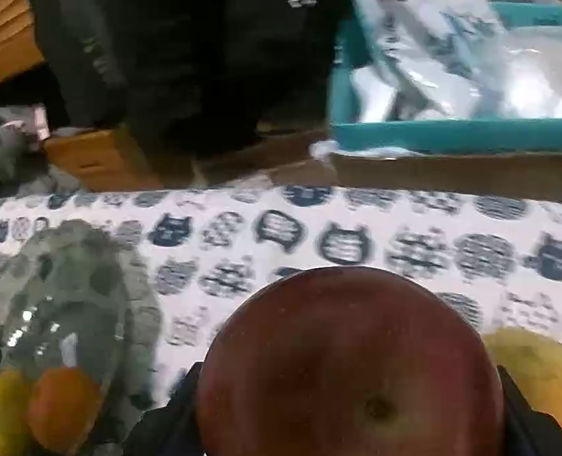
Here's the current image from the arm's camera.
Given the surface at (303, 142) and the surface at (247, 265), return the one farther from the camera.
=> The surface at (303, 142).
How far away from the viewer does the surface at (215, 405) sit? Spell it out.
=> Eight centimetres.
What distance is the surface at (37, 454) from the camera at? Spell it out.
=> Twenty-seven centimetres.
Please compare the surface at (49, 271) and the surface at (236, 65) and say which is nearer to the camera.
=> The surface at (49, 271).
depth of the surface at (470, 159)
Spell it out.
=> Forty centimetres.
